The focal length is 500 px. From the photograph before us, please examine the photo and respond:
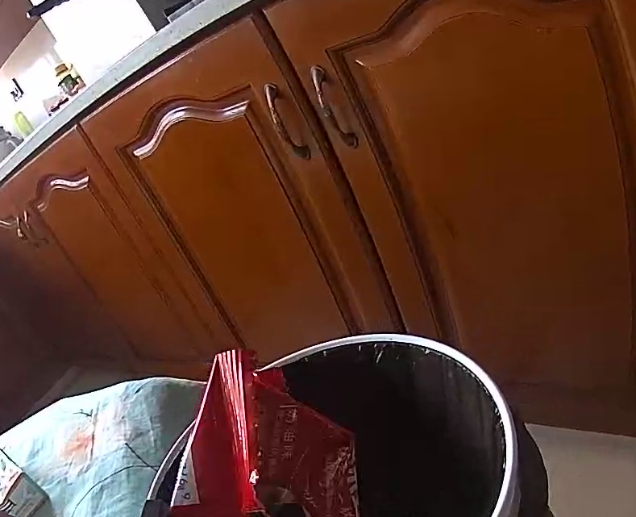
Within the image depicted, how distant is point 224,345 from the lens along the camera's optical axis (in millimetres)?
985

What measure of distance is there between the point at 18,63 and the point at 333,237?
154.6cm

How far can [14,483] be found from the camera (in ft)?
0.931

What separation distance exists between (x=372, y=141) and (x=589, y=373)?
407mm

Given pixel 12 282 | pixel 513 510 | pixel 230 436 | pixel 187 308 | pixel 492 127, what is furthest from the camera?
pixel 12 282

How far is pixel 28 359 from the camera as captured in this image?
1.383 m

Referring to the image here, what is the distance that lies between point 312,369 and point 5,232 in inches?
48.26

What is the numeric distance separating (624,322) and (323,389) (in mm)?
442

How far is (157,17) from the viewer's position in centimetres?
93.5

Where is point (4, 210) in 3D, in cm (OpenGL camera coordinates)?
(-79.1, 16.9, -110.7)

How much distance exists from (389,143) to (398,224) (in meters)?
0.109

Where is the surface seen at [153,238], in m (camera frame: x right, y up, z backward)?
(-0.298, 0.044, -0.884)

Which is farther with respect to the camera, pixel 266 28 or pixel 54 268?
pixel 54 268

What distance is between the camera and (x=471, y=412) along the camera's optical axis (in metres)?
0.248

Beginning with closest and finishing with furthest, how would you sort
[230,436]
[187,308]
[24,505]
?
[230,436]
[24,505]
[187,308]

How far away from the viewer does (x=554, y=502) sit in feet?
1.902

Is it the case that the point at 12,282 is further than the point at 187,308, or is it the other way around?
the point at 12,282

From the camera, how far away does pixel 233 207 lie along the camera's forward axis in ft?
2.452

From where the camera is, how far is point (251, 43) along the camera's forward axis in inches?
22.09

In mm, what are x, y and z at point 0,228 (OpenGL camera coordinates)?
(-855, 128, -1173)

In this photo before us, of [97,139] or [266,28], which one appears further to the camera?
[97,139]

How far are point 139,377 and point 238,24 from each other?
1.050 m

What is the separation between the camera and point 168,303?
994mm
